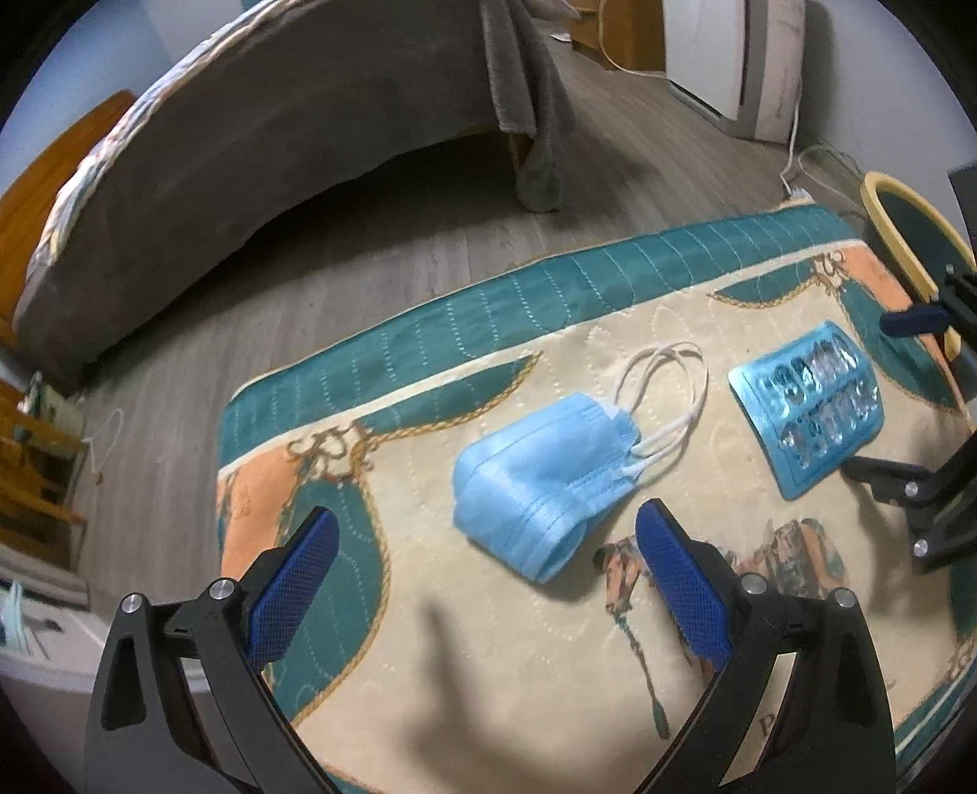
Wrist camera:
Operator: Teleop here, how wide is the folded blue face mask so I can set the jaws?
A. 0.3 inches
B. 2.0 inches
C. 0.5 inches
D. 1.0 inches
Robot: B
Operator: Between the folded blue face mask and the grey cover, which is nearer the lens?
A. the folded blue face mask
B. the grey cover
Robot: A
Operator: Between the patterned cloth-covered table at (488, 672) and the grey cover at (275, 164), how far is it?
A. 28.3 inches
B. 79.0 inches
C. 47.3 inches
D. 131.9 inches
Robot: A
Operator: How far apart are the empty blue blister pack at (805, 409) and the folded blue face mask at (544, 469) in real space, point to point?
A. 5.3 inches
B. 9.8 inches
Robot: A
